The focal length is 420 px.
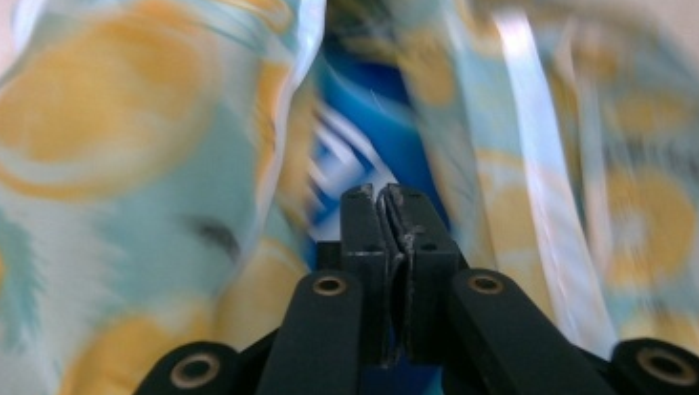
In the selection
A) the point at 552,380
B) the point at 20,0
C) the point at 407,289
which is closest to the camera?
the point at 552,380

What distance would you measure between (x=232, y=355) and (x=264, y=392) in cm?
1.1

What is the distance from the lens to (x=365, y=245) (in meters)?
0.08

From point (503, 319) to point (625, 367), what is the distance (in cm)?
1.6

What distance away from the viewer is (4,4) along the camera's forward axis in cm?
22.1

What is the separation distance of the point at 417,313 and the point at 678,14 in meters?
0.35

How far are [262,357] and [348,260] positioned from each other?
0.074ft

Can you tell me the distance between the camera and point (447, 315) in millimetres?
75

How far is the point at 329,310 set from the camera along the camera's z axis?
6.4 centimetres

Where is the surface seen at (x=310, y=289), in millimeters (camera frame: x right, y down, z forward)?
(-7, 15, 70)

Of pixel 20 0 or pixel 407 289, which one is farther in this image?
pixel 20 0

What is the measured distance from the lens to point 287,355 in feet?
0.18

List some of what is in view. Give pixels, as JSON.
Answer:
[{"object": "blurred blue pack", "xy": [350, 151]}]

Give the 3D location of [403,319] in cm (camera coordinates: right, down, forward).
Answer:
(1.0, 2.3, 8.0)

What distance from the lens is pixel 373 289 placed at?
78 mm

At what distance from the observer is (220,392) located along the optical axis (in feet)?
0.18

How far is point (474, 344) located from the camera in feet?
0.20

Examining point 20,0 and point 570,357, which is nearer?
point 570,357
